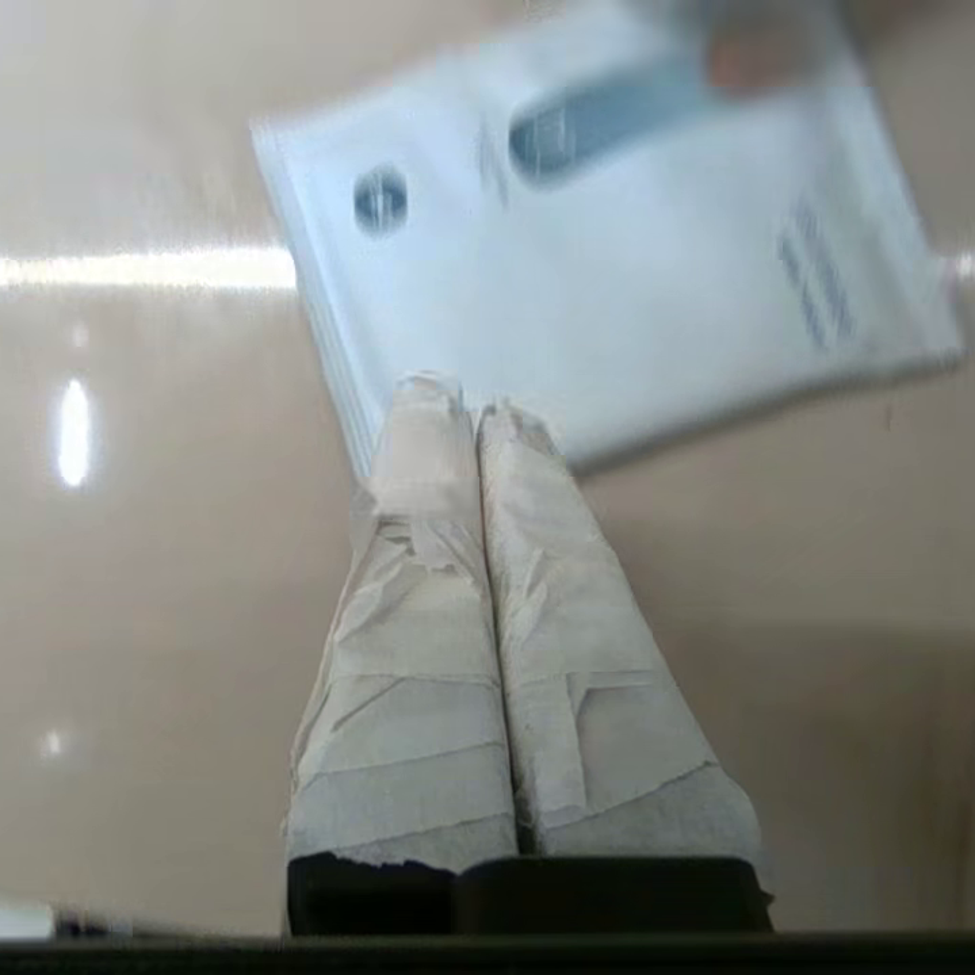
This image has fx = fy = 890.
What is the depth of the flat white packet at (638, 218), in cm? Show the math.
Physical size ≈ 12.3 cm
Edge pixels: (312, 319), (892, 141)
Apparent size = sqrt((892 - 312)^2 + (319 - 141)^2) = 607 px
Depth = focal length * physical size / apparent size = 890 * 12.3 / 607 = 18.0 cm
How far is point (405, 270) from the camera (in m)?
0.194
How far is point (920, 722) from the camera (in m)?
0.175
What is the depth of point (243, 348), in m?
0.209
